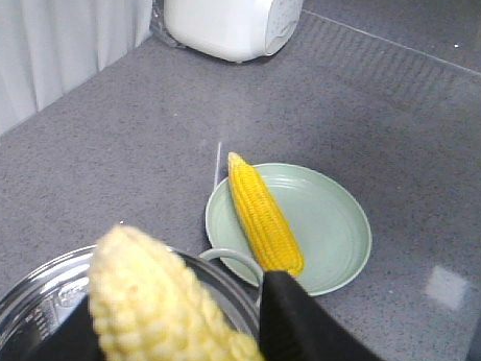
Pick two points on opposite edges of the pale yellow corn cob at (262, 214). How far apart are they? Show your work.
Actual size ≈ 4.7 cm
Edge pixels: (241, 224), (278, 207)
Size in the image = √((278 − 241)² + (224 − 207)²) = 41 px
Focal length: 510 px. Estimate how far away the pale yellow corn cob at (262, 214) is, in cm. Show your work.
Distance = focal length × actual size / size in the image = 510 × 4.7 / 41 = 58.5 cm
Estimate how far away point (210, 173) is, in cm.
70.6
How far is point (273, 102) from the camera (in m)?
0.817
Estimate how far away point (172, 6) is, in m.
0.849
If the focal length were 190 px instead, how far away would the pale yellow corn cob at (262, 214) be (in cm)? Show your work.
Distance = focal length × actual size / size in the image = 190 × 4.7 / 41 = 21.8 cm
